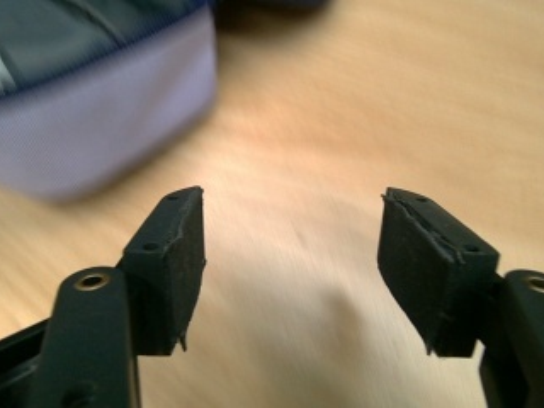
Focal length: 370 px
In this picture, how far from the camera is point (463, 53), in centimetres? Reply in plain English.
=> The z-distance from the camera to point (463, 53) is 19.3 centimeters.
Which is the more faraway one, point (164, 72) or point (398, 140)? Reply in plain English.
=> As for point (164, 72) and point (398, 140), the farther away is point (398, 140).
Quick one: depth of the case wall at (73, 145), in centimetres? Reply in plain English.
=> The camera is separated from the case wall at (73, 145) by 11.3 centimeters.
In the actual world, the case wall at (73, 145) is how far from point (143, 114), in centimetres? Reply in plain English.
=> Measured in 3D, the distance from the case wall at (73, 145) to point (143, 114) is 2.6 centimeters.
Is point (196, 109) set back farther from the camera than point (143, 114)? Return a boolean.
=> true
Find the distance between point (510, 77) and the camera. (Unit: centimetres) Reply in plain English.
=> Looking through the camera, point (510, 77) is about 18.5 centimeters away.
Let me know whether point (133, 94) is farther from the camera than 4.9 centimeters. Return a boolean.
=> true
